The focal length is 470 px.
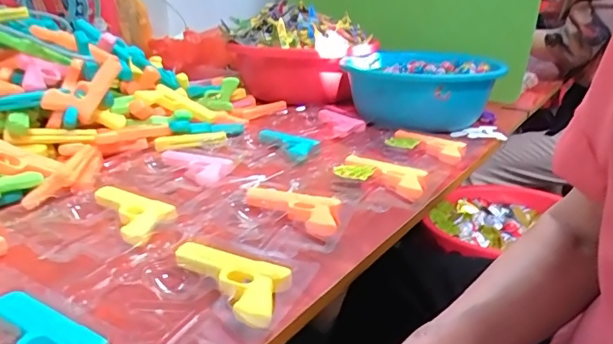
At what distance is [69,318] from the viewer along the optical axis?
330mm

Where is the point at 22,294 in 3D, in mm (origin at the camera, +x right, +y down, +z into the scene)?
(-212, 91, 352)

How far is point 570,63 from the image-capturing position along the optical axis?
113.9 centimetres

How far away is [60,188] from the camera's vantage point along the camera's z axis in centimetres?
52.8

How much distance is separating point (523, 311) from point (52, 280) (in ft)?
1.231

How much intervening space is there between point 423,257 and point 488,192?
282mm

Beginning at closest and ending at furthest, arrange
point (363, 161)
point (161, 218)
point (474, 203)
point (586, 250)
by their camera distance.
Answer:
point (586, 250)
point (161, 218)
point (363, 161)
point (474, 203)

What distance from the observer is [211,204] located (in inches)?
19.97

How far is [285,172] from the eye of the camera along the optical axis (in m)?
0.582

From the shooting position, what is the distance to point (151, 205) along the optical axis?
0.483 meters

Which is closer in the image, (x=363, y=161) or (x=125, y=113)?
(x=363, y=161)

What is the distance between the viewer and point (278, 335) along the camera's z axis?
0.341m

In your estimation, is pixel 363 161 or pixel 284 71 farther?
pixel 284 71

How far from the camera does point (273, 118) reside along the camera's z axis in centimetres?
84.7

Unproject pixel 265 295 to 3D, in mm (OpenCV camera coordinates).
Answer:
(-31, 95, 363)

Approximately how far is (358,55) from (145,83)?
401 mm

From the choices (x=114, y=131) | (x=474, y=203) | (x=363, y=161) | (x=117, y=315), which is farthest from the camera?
(x=474, y=203)

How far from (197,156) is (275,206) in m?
0.187

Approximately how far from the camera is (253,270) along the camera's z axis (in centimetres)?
38.4

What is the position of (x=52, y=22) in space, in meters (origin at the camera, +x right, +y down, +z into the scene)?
(-0.453, -0.268, 0.841)

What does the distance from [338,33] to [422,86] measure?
292 millimetres

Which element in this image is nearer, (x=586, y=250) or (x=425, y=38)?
(x=586, y=250)

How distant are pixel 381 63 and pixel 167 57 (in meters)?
0.608
